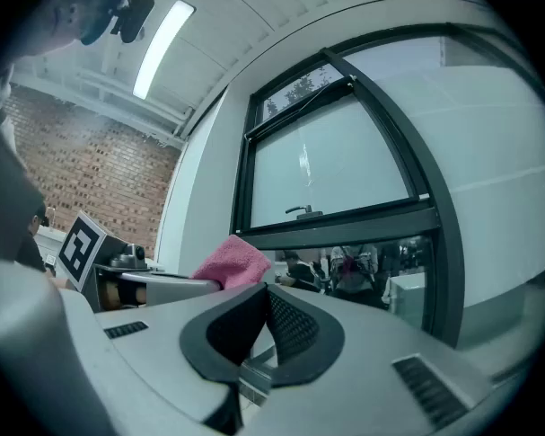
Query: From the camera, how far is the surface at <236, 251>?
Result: Roughly 5.7 inches.
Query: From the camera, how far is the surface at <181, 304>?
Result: Roughly 2.4 inches.
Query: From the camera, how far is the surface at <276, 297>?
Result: Roughly 3.6 inches.
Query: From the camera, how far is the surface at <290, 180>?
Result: Roughly 27.2 inches.
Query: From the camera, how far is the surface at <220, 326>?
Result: Roughly 2.2 inches.
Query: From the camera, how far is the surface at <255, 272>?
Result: Roughly 5.2 inches.
